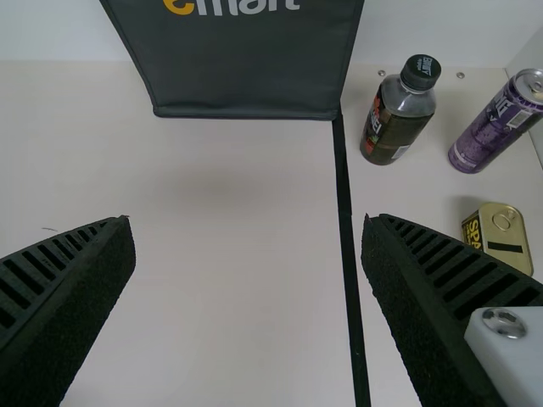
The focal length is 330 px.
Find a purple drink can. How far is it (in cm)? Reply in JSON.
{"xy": [515, 109], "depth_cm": 38.3}
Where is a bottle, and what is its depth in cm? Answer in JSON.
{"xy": [402, 109], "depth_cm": 39.7}
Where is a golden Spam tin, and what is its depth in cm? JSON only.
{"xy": [495, 231], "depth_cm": 41.7}
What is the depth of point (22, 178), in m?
0.491
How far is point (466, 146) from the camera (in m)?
0.473
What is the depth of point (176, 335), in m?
0.404
